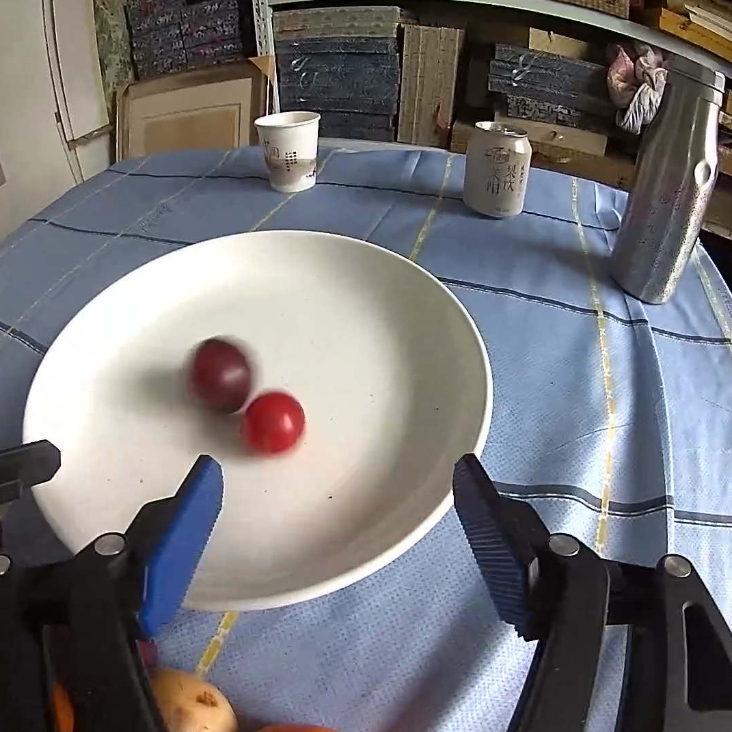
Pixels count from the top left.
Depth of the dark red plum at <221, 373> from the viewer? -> Approximately 19.4 cm
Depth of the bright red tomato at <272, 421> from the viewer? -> Approximately 18.5 cm
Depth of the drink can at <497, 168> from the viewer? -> Approximately 34.9 cm
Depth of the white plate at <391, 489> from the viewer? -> Approximately 18.2 cm
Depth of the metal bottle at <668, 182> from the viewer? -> Approximately 22.9 cm
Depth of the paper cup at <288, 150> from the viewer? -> Approximately 41.2 cm
